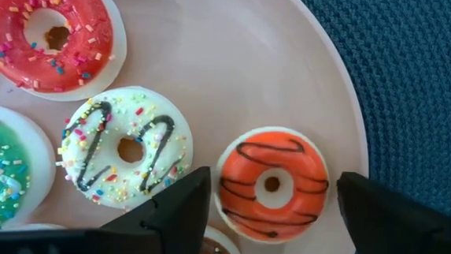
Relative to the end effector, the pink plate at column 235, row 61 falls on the left.
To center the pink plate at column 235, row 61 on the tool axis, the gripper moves 19mm left and 47mm up.
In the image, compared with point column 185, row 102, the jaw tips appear lower.
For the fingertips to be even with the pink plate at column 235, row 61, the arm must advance 23mm.
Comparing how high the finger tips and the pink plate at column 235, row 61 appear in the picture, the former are lower.
